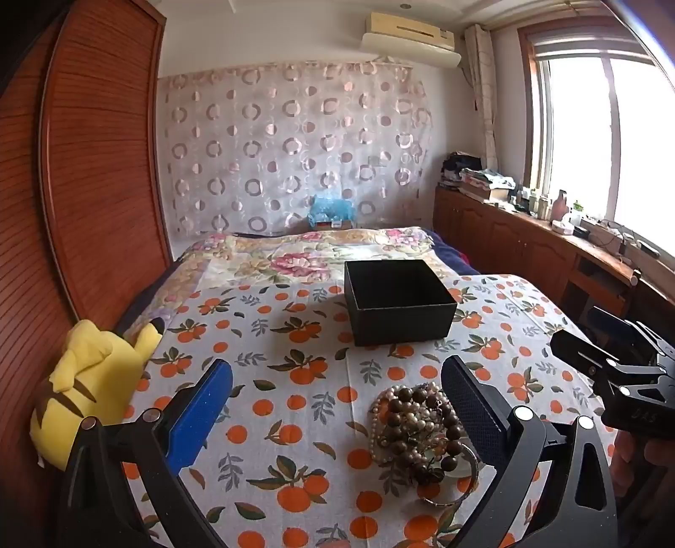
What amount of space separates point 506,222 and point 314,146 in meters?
1.553

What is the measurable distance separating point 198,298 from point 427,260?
3.675ft

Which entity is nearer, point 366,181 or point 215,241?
point 215,241

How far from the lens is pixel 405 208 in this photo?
2199mm

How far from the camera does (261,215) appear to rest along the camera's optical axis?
206.6 cm

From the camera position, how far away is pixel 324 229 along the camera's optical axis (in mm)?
1959

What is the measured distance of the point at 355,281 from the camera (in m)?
0.403

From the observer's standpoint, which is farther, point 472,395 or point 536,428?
point 472,395

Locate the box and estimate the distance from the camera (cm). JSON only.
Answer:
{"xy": [397, 299], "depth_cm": 39.9}

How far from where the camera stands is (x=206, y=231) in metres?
2.024

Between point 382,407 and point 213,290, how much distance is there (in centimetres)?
34.6

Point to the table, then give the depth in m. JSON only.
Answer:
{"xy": [295, 380], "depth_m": 0.270}

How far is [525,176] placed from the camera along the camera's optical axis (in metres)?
1.503

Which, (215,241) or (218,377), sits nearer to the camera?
(218,377)

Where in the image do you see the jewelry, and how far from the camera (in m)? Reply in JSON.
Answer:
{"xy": [422, 439], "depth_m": 0.187}

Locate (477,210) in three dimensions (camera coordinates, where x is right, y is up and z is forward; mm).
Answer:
(1050, 575, 1679)

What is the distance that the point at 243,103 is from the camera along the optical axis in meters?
1.578

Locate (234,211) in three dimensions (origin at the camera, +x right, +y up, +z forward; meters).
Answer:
(-0.861, 0.633, 2.002)

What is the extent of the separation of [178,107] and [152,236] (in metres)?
1.374

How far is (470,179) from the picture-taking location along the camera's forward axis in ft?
5.504
